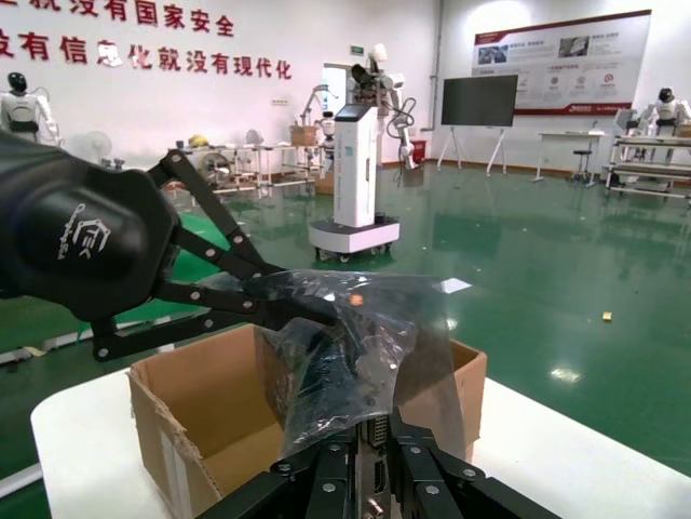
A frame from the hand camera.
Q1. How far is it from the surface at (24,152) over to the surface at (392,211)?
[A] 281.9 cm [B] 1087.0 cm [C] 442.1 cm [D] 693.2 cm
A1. [C] 442.1 cm

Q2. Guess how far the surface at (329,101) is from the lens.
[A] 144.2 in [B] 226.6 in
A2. [B] 226.6 in

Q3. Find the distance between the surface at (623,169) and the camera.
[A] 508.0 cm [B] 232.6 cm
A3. [A] 508.0 cm

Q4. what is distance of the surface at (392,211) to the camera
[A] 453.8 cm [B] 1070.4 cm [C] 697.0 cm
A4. [A] 453.8 cm

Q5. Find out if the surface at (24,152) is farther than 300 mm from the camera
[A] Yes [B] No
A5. [B] No

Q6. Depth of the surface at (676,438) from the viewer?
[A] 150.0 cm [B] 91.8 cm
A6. [A] 150.0 cm

